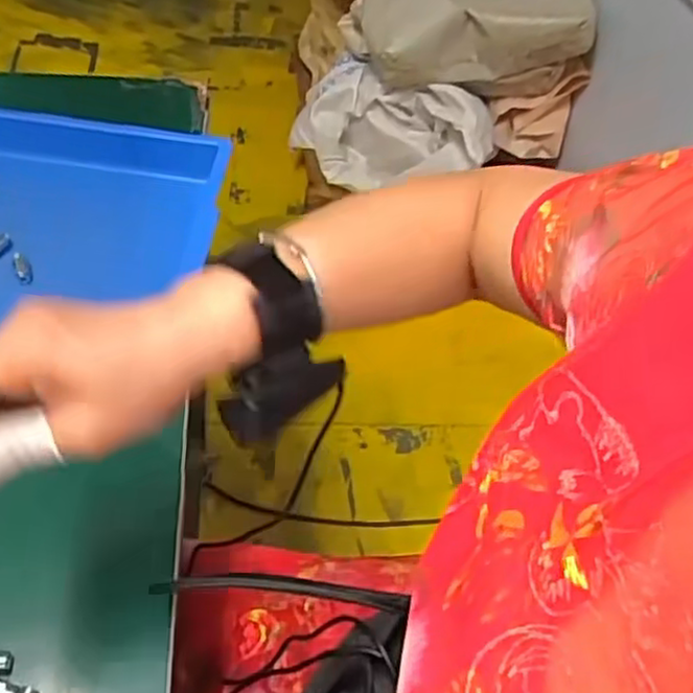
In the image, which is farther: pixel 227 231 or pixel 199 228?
pixel 227 231

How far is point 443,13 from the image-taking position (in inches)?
66.28

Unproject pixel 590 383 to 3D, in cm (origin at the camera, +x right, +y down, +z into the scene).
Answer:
(7.8, 1.1, 24.7)

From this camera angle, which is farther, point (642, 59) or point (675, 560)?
point (642, 59)

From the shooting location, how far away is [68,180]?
70.4 cm

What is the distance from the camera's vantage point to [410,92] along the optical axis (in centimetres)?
173.0

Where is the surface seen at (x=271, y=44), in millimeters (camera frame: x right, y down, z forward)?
(-290, -1148, 2700)

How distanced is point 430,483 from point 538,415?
1313mm

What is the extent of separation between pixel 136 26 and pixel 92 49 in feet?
0.642

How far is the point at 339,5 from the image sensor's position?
6.616 ft

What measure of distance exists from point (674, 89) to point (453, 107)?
20.84 inches

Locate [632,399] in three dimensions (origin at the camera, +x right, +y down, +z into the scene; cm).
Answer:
(8.8, 1.6, 23.8)

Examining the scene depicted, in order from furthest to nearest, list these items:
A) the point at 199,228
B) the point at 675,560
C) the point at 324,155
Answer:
1. the point at 324,155
2. the point at 199,228
3. the point at 675,560

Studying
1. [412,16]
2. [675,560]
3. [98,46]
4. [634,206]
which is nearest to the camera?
[675,560]

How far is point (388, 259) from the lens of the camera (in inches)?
15.58

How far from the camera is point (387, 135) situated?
1.791m

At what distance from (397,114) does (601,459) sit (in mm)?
1641

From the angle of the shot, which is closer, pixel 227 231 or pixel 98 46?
pixel 227 231

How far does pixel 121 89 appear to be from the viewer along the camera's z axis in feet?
2.596

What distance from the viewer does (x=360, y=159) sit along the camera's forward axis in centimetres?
183.8

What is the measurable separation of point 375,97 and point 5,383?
5.280ft

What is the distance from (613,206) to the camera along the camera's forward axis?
0.305 meters

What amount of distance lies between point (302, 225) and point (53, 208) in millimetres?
455
